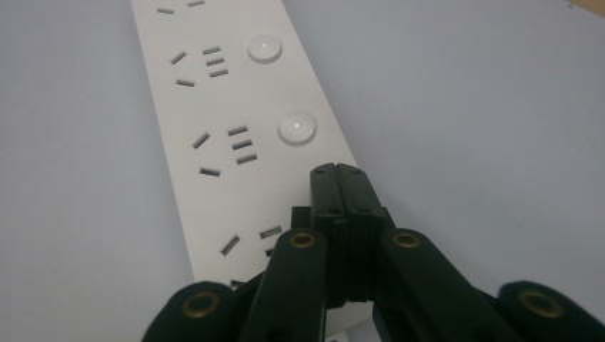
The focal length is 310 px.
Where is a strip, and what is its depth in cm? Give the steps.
Location: (214, 107)
Opposite edges: (164, 146), (330, 109)
Span in pixels = sqrt((330 - 164)^2 + (146 - 109)^2) = 170 px
Real span ≈ 6.6 cm
Depth = focal length * real span / span in pixels = 310 * 6.6 / 170 = 12.0 cm
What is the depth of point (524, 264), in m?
0.14
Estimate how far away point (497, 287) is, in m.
0.13
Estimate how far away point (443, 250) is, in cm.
13.7
